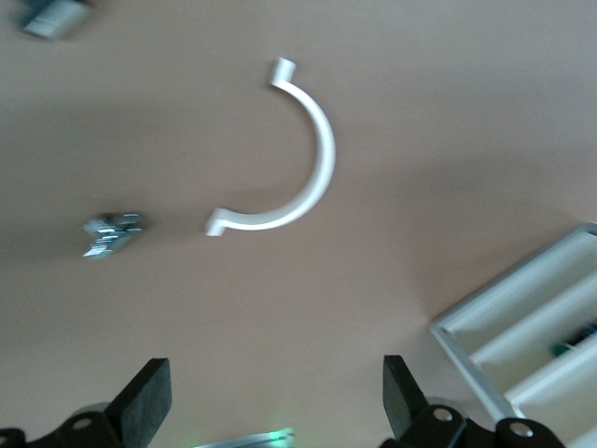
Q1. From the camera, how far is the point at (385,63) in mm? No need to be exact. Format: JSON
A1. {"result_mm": 370}

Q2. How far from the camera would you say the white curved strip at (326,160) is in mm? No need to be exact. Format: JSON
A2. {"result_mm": 387}

